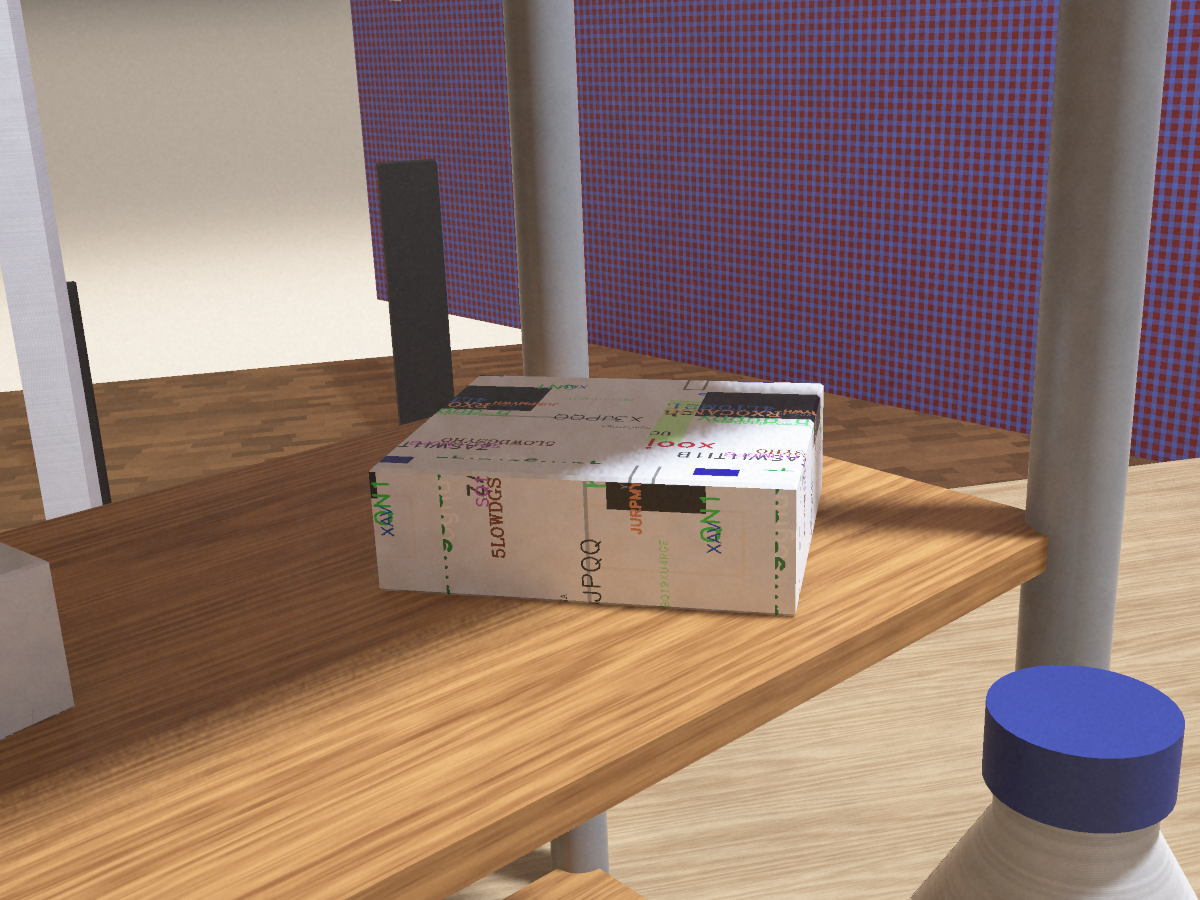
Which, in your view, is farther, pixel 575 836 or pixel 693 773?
pixel 693 773

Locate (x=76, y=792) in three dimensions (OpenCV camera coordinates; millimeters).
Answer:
(-84, 55, 217)

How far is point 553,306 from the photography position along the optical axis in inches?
16.63

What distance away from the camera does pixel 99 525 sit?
0.332 metres

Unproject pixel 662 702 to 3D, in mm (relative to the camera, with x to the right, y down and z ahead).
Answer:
(11, 45, 237)

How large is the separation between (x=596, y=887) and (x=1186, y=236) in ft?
10.507

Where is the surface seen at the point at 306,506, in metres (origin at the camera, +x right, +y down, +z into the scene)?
(-0.074, 0.014, 0.339)

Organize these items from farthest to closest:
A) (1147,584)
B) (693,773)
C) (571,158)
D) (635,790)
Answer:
(1147,584) → (693,773) → (571,158) → (635,790)

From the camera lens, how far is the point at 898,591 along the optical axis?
0.911 ft

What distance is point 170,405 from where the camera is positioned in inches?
169.75

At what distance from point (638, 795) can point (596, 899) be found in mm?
80

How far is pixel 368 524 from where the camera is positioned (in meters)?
0.325

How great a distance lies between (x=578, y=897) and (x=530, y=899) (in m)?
0.017

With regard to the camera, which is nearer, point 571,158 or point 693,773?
point 571,158

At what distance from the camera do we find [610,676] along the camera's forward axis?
247 mm

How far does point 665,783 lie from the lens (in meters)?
0.558

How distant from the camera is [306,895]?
189 mm

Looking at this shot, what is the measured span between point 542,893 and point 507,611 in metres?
0.238

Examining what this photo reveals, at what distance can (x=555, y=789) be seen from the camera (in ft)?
0.696

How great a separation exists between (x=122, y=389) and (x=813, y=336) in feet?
7.547

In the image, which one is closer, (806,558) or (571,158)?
(806,558)

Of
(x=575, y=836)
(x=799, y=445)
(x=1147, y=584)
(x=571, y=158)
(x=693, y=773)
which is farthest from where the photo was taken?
(x=1147, y=584)

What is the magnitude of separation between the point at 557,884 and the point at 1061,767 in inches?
12.25
